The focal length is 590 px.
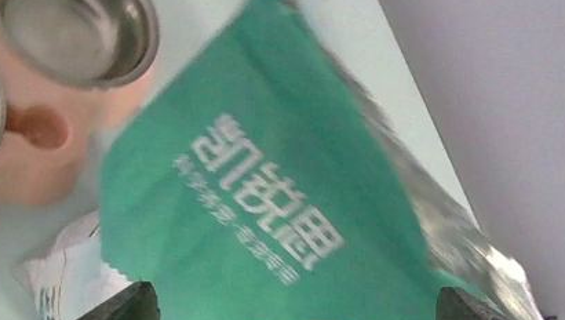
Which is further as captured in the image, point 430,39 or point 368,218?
point 430,39

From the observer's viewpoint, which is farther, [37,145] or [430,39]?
[430,39]

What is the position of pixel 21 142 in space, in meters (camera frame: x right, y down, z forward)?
(-0.180, -0.011, 0.417)

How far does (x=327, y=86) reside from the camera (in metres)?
0.174

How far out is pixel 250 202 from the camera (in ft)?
0.689

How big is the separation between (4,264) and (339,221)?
320mm

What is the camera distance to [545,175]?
797 millimetres

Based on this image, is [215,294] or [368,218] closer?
[368,218]

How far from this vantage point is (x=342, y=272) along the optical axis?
0.690 feet

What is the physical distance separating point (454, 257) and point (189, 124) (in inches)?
3.87

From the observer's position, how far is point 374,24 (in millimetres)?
806

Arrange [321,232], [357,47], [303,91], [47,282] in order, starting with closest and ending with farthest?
[303,91] < [321,232] < [47,282] < [357,47]

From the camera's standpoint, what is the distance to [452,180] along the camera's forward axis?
801 millimetres

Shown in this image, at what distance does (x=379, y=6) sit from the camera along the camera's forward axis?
827 mm

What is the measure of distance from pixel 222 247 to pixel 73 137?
0.266m

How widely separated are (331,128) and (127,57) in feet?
1.237

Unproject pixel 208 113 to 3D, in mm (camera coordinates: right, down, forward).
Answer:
(-25, -15, 203)

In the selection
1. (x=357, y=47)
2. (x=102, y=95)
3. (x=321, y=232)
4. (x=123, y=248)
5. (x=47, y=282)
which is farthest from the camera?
(x=357, y=47)

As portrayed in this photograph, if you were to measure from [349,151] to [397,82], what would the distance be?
25.04 inches

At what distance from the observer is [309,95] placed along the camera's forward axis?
0.590 ft

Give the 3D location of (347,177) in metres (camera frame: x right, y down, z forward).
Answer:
(0.021, 0.006, 0.188)

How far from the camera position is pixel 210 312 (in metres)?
0.230

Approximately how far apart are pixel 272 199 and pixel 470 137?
0.713 metres
